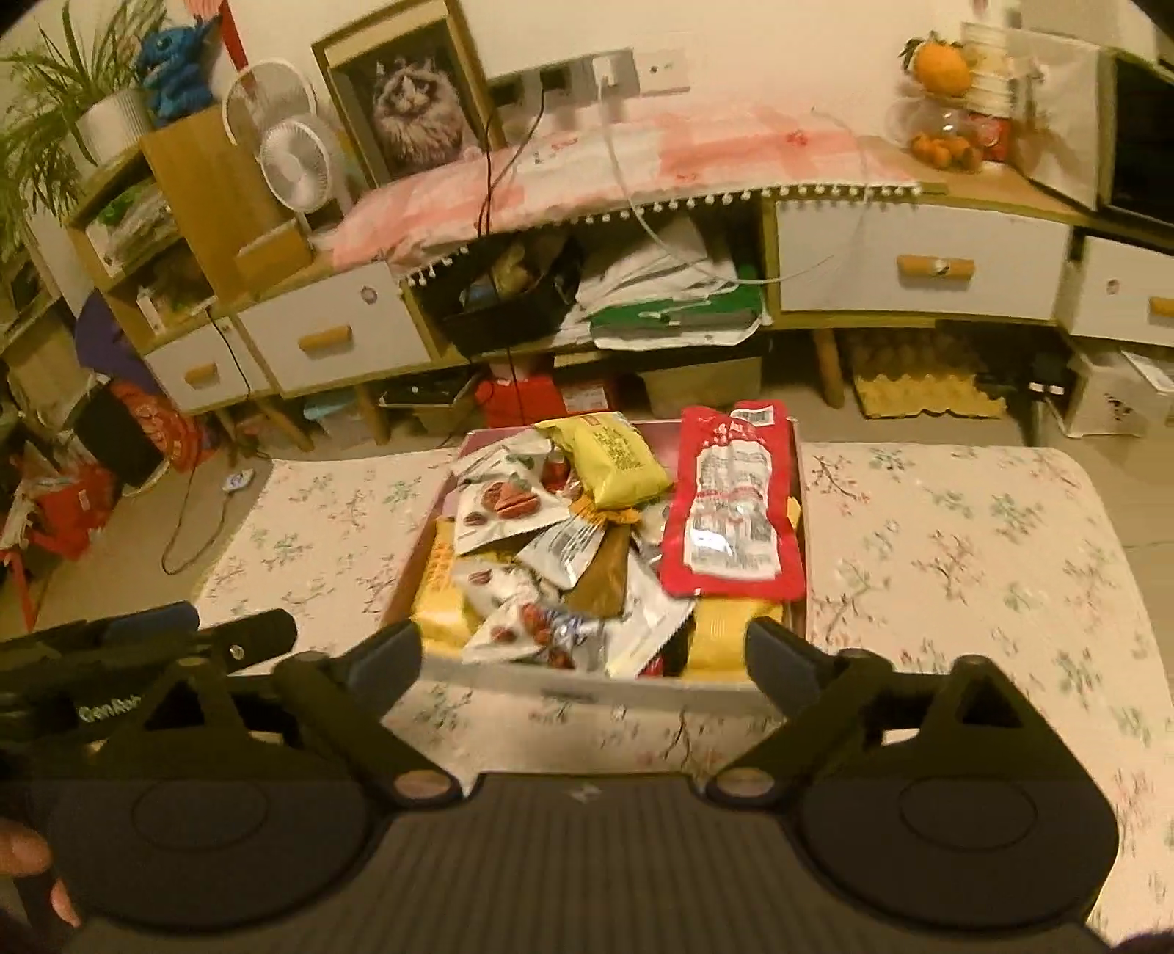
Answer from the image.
how long is the thing, the yellow packet seen at (617, 459)
Use centimeters.
Answer: That's around 6.9 cm.
Which sits in front relative to the camera, the yellow packet seen at (617, 459) or the box?
Answer: The closer one is the box.
How far apart are the box seen at (587, 687) and the red packet seen at (734, 500) in real space, point to point? Use centimeters.
Answer: It's about 13.0 cm.
